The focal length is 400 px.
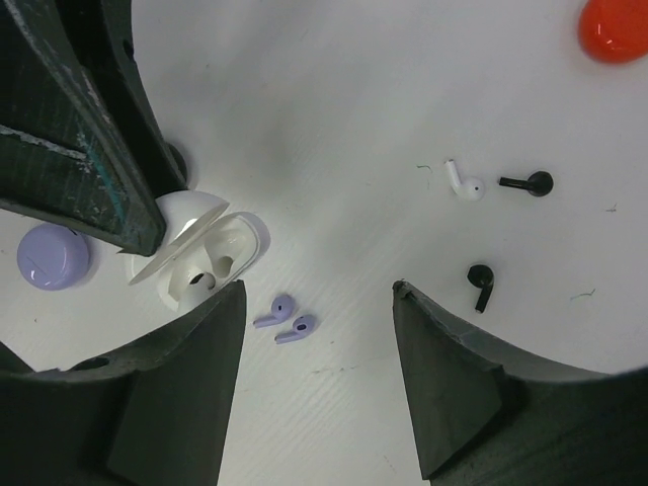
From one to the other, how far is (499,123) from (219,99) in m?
0.192

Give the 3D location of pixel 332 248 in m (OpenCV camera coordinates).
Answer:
(0.006, 0.003, 0.276)

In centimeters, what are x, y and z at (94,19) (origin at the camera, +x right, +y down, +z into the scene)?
(-8.4, -8.2, 14.3)

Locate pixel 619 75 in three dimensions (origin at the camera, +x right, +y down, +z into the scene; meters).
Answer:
(0.189, -0.108, 0.250)

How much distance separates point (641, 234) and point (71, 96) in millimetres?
317

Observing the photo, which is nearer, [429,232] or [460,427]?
[460,427]

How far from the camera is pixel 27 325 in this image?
30.3 cm

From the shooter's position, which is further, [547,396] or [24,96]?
[24,96]

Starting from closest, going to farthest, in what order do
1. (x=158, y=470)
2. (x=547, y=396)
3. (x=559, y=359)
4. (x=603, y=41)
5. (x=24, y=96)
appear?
(x=547, y=396)
(x=158, y=470)
(x=24, y=96)
(x=603, y=41)
(x=559, y=359)

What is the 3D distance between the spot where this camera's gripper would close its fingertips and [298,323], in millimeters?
124

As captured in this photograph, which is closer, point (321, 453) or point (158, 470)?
point (158, 470)

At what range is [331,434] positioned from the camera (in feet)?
0.933

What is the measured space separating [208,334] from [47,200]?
0.250 ft

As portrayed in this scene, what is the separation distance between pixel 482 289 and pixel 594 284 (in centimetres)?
7.4

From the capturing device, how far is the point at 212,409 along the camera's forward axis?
102 millimetres

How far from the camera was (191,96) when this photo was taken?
0.279m

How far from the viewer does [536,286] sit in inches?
10.38

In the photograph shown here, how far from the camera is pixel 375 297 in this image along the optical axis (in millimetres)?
275

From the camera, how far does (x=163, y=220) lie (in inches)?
5.07

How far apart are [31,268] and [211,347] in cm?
25.2

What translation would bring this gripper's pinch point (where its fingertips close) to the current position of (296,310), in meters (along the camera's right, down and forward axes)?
(-0.018, 0.030, 0.132)

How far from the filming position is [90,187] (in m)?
0.124

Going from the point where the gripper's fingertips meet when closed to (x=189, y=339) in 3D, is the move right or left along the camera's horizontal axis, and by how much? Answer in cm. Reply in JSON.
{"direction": "left", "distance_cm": 2.9}

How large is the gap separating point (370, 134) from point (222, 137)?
0.104m

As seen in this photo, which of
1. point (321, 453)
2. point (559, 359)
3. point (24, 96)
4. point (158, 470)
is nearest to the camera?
point (158, 470)

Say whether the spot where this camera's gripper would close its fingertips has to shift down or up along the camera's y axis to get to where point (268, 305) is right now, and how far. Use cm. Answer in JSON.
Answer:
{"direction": "down", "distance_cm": 2.7}

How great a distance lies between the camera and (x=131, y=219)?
12.5cm
